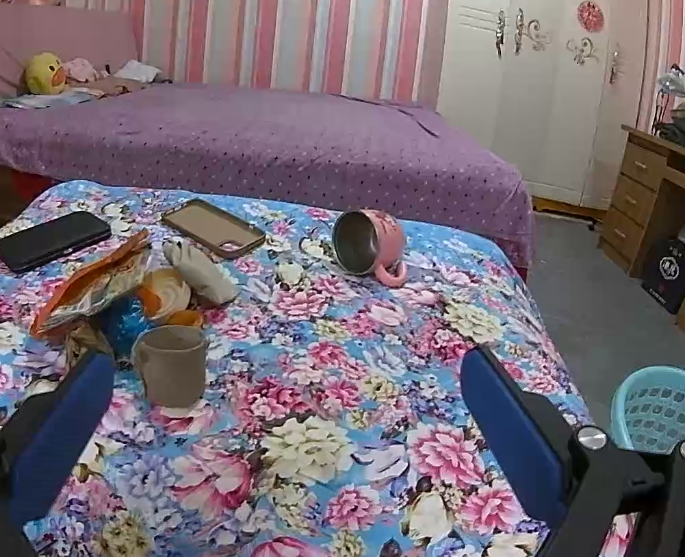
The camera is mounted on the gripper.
A string stretched from the orange wrapper at [92, 290] to point [318, 98] would measure 228.3 centimeters.
A string stretched from the white wardrobe at [536, 77] to the brown case at [213, 227] would measure 248.7 centimeters.
A string stretched from the tan mug at [170, 364] to the pink metal-lined mug at [368, 245] would measure 29.0 centimeters.
A string stretched from point [213, 534] to the purple bed at [242, 145] would measure 108.3 centimeters.
